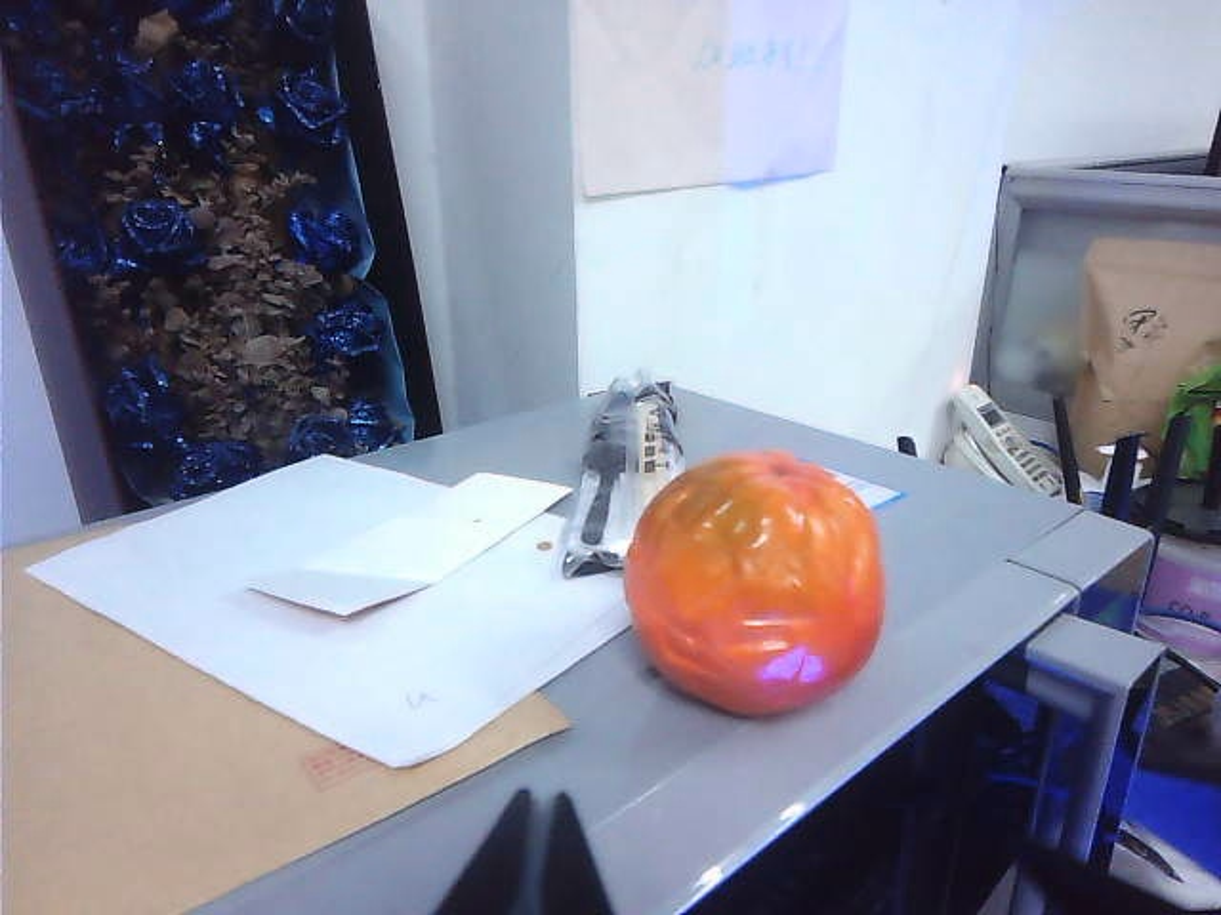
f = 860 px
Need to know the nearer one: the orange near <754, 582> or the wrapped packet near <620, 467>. orange
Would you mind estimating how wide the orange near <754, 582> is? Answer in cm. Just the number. 7.5
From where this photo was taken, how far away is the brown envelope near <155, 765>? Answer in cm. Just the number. 23.9
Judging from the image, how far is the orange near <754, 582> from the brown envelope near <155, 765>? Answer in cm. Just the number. 17.1
